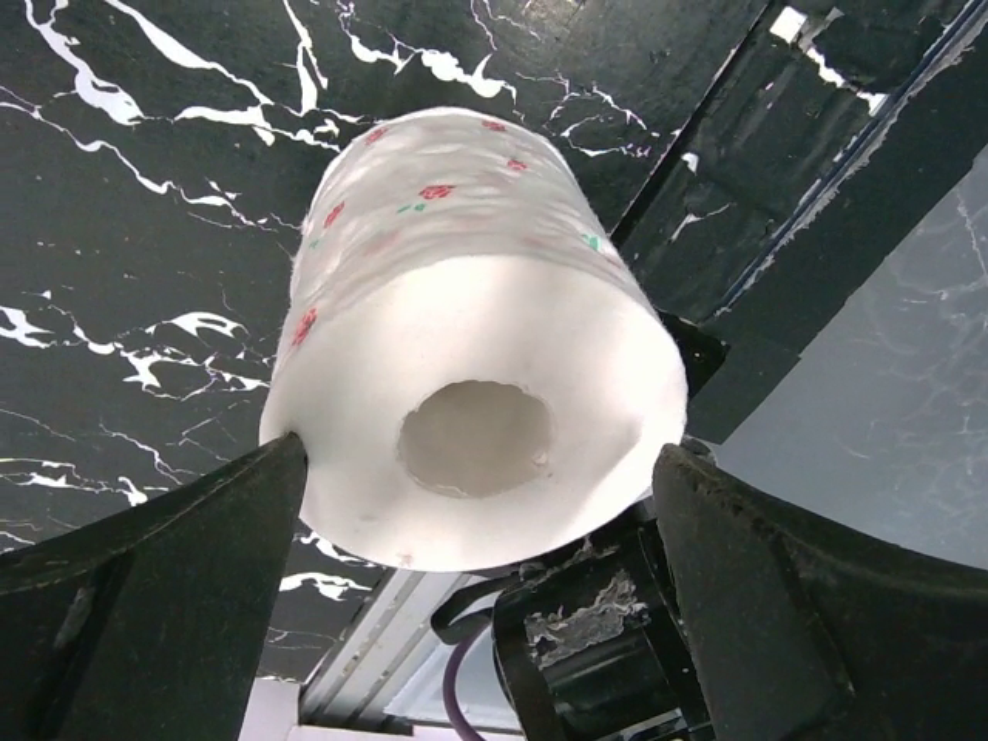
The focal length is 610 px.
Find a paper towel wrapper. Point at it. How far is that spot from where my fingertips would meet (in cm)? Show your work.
Where the fingertips would meet: at (475, 451), depth ≈ 14.9 cm
Paper towel wrapper: at (561, 400), depth ≈ 14.4 cm
Ahead = object depth - fingertip depth = 14.4 - 14.9 = -0.5 cm
Right of the fingertips ≈ 2.0 cm
Down from the fingertips ≈ -1.3 cm
Straight-line distance = √(ahead² + right² + down²) = √((-0.5)² + 2.0² + (-1.3)²) = 2.4 cm
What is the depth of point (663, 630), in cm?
19.8
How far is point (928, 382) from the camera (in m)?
0.332
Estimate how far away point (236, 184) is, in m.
0.219
